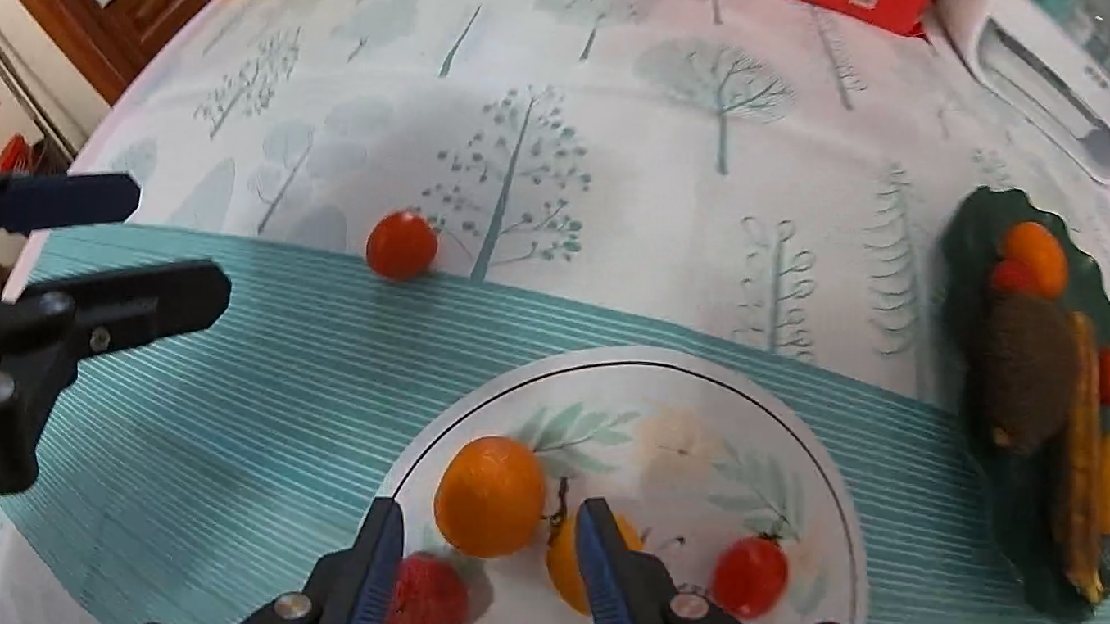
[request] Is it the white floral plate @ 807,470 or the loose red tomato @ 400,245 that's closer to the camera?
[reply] white floral plate
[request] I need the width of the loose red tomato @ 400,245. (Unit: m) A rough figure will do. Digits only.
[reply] 0.03
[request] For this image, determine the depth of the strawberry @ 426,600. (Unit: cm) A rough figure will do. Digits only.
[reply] 15
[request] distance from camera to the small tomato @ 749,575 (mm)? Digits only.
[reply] 138
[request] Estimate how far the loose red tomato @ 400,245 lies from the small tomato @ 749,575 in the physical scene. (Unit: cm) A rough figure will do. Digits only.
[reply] 18
